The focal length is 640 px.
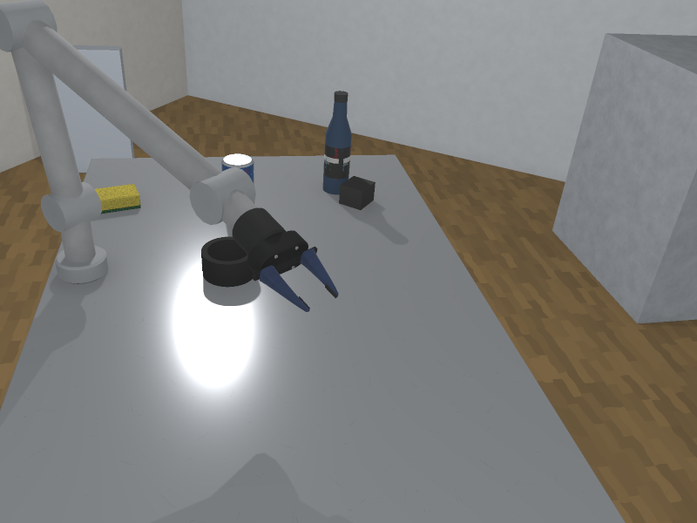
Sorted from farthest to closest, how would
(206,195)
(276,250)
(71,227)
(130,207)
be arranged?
(130,207)
(71,227)
(206,195)
(276,250)

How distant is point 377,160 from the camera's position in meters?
1.68

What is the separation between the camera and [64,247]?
1107 millimetres

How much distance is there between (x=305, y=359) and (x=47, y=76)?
58.6 centimetres

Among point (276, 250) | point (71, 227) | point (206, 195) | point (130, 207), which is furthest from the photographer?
point (130, 207)

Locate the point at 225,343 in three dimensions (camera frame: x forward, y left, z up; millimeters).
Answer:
(1013, 195, -130)

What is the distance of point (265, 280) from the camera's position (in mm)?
835

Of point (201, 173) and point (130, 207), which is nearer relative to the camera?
point (201, 173)

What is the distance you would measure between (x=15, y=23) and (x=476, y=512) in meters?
0.91

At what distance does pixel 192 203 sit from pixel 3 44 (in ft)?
1.20

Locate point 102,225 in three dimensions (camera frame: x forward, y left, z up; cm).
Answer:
(130.1, 50.1, 7.4)

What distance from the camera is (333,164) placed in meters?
1.45

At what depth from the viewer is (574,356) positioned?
2.53 metres

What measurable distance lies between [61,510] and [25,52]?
25.54 inches

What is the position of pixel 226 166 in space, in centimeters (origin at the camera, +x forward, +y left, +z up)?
(130.5, 25.0, 19.3)

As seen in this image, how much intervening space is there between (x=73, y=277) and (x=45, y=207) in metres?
0.13

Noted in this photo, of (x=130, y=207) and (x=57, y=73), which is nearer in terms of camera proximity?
(x=57, y=73)

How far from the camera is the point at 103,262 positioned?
1.14 meters

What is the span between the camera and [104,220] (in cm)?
131.6

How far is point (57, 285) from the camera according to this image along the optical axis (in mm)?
1115

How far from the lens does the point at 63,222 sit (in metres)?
1.05

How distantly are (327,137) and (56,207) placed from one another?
0.61 meters
